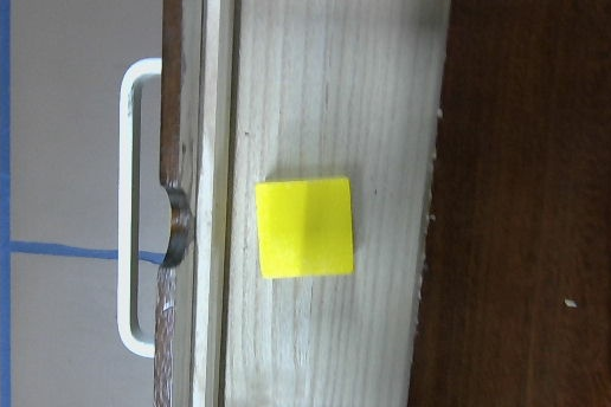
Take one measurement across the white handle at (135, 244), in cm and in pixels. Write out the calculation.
Real size ~ 16.2 cm
Edges: (133, 351), (141, 59)
Size in the image = sqrt((141 - 133)**2 + (351 - 59)**2) = 292 px
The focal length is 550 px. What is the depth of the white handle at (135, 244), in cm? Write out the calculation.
Distance from the camera = focal length * real size / size in the image = 550 * 16.2 / 292 = 30.5 cm
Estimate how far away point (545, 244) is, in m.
0.246
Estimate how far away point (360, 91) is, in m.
0.321
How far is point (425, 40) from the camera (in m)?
0.315
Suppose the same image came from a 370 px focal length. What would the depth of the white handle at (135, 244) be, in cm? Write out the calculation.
Distance from the camera = focal length * real size / size in the image = 370 * 16.2 / 292 = 20.5 cm
